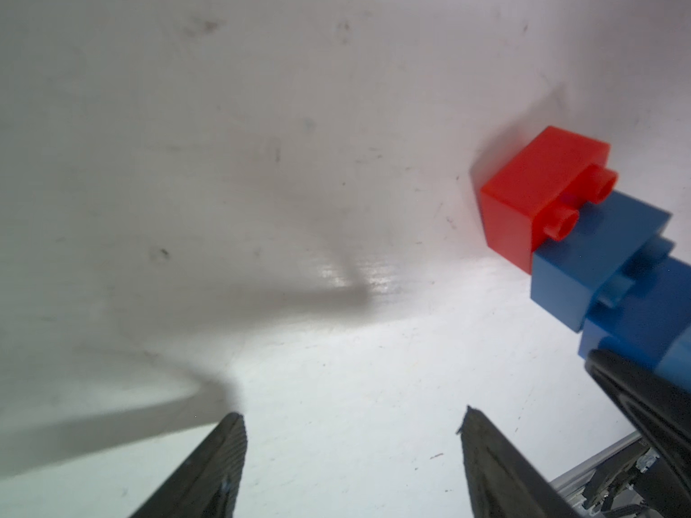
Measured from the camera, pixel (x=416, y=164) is 9 cm away.
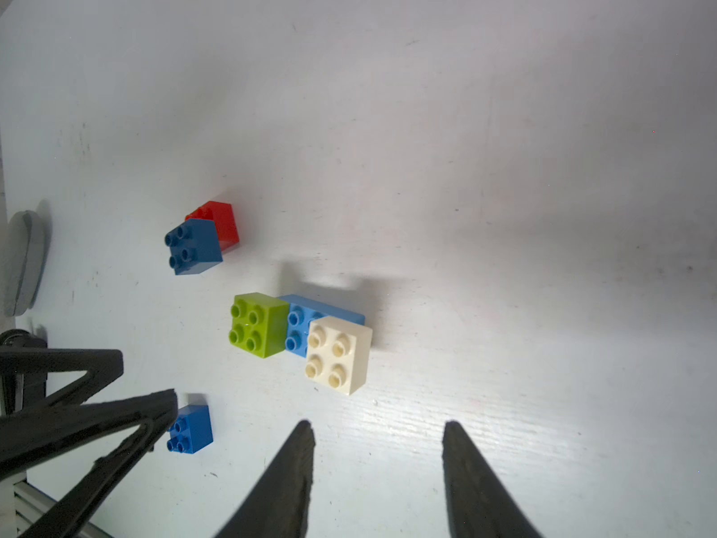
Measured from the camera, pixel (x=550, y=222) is 15 cm away.
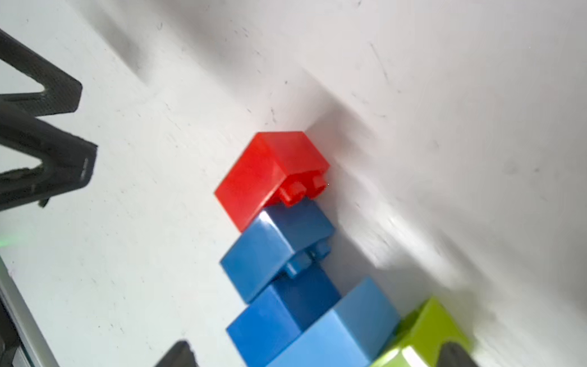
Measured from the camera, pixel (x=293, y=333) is 14 cm away.
